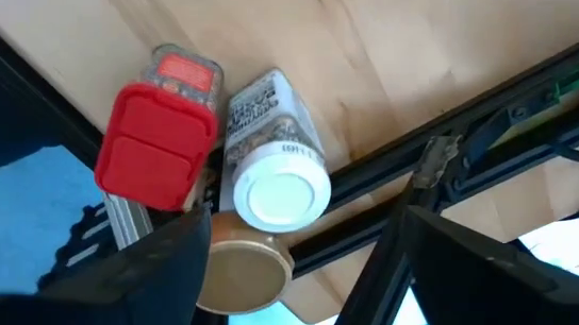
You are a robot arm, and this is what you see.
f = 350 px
Input: The surface at (453,58) and the red-capped blocky container seen at (158,140): distance?
A. 23 millimeters
B. 100 millimeters
C. 48 millimeters
D. 208 millimeters
Output: D
Input: The tan lid seen at (246,271) and the printed label seen at (254,106): distance?
A. 53 millimeters
B. 94 millimeters
Output: B
Input: The surface at (222,280) and the surface at (347,56): distance?
A. 344 millimeters
B. 168 millimeters
C. 82 millimeters
Output: B
Input: The surface at (123,20) and the surface at (559,126): distance?
A. 324 millimeters
B. 149 millimeters
Output: A
